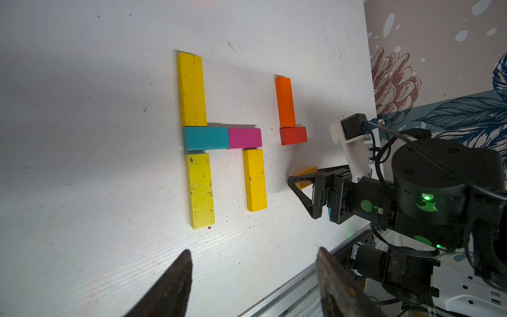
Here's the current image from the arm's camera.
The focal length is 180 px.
Query: does the gripper's pointing line pass within 2 centimetres of the long yellow block at (252, 155)
(yes/no)
Result: no
